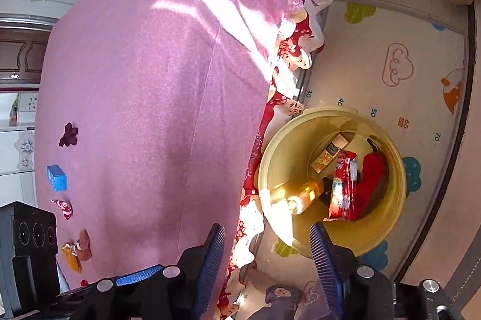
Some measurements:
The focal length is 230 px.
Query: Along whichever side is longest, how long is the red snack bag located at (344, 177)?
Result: 0.172 meters
